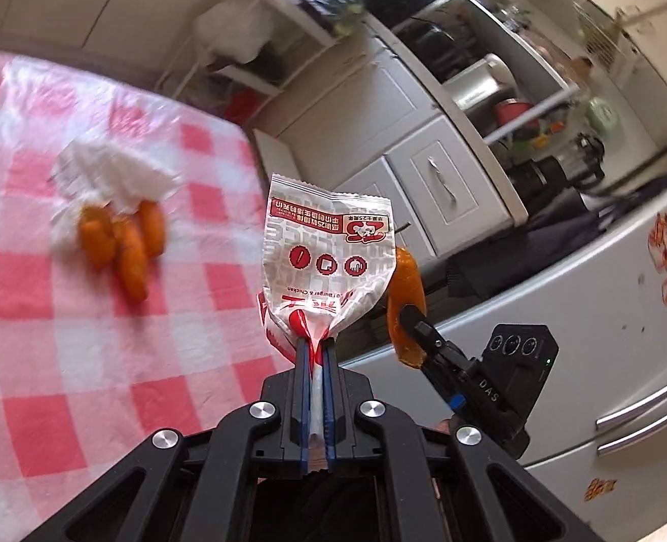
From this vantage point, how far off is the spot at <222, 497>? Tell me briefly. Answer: The camera sees the spot at <222, 497> at a depth of 0.047 meters.
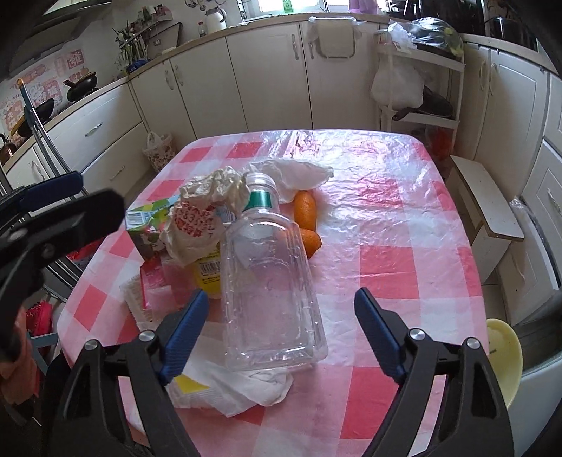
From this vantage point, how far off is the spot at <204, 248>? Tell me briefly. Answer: The camera sees the spot at <204, 248> at a depth of 0.157 meters.
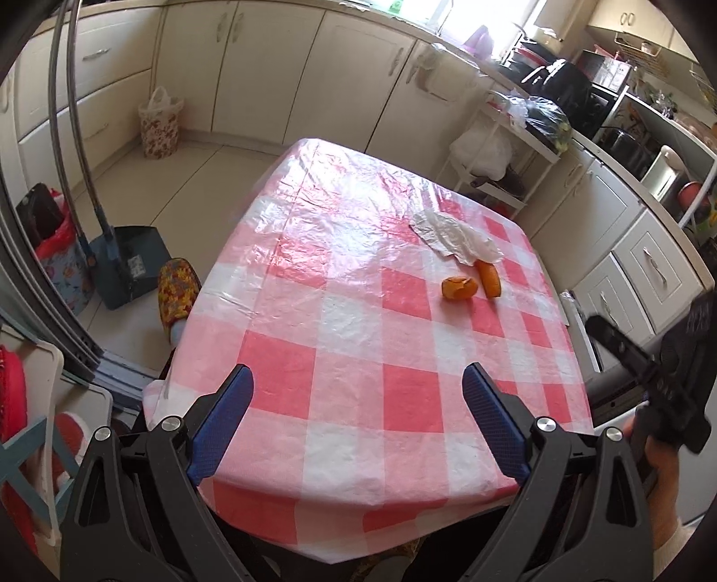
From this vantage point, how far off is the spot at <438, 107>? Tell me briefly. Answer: The camera sees the spot at <438, 107> at a depth of 0.923 meters.
